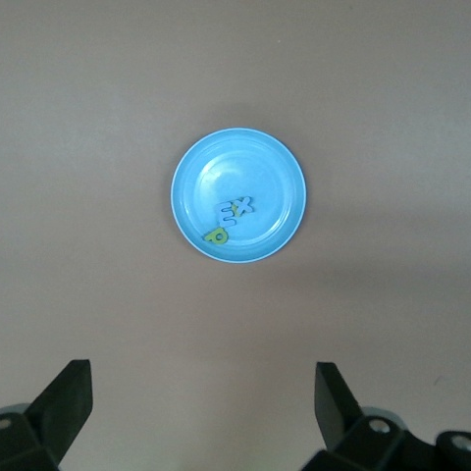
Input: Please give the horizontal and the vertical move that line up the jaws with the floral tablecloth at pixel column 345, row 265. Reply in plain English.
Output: I can't find the floral tablecloth in this picture.
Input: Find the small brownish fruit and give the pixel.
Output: I can't spot any small brownish fruit.
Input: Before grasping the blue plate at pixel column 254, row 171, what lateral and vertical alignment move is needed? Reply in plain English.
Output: That's 5.2cm right and 12.9cm up.
